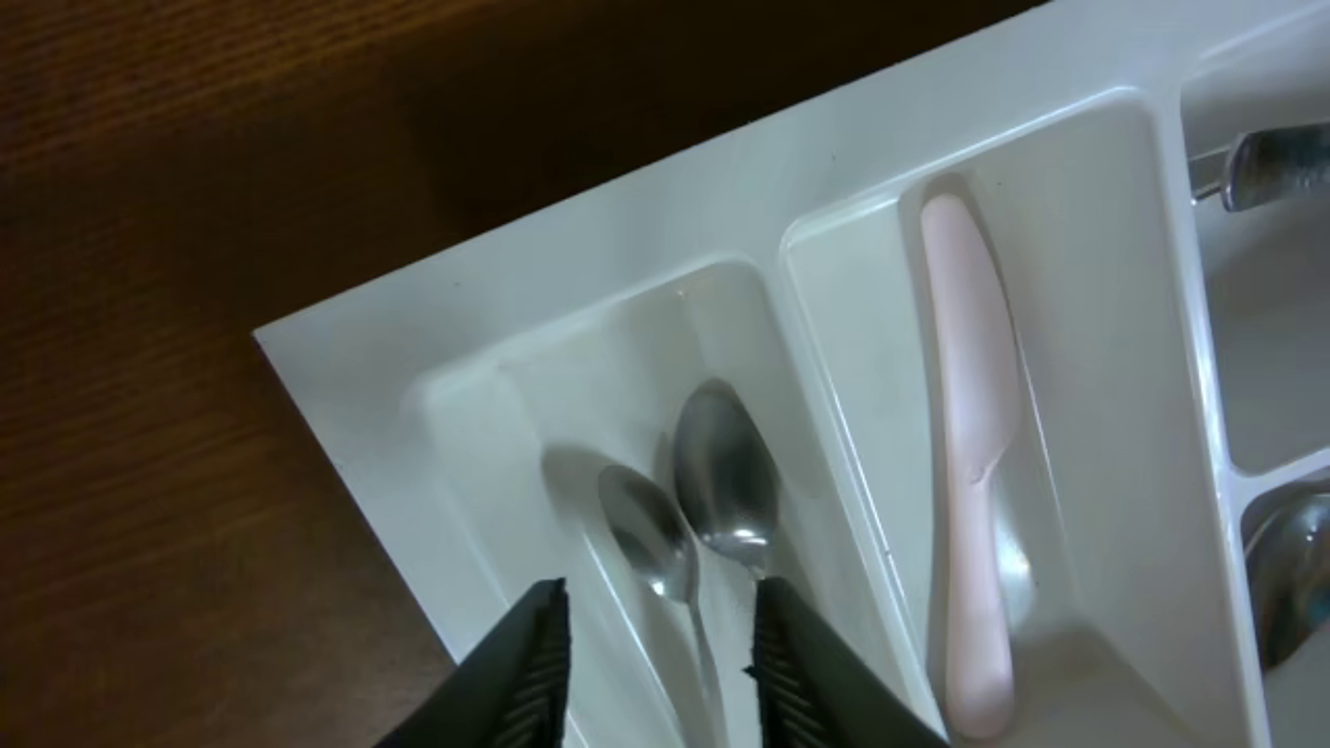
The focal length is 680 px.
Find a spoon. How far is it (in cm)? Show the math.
Position in the image: (722, 458)
Edge pixels: (720, 380), (730, 558)
Span in the image = sqrt((730 - 720)^2 + (558 - 380)^2) = 178 px
Real span: about 5.1 cm
Distance from the camera = focal length * real span / span in the image = 680 * 5.1 / 178 = 19.5 cm
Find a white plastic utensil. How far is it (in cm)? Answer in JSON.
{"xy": [977, 341], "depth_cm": 18.6}
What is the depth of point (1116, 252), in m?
0.147
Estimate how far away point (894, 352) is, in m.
0.189
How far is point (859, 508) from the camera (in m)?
0.148
